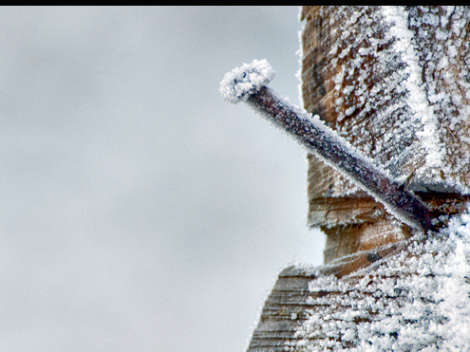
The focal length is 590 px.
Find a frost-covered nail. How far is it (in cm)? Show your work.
Pixel: (324, 143)
Opposite edges: (231, 71), (432, 227)
Span in the image = √((432 − 231)² + (227 − 71)²) = 254 px
True span ≈ 4.4 cm
Distance from the camera = focal length × true span ÷ span in the image = 590 × 4.4 ÷ 254 = 10.2 cm
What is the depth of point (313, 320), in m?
0.114
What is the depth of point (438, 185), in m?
0.104
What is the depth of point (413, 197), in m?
0.105
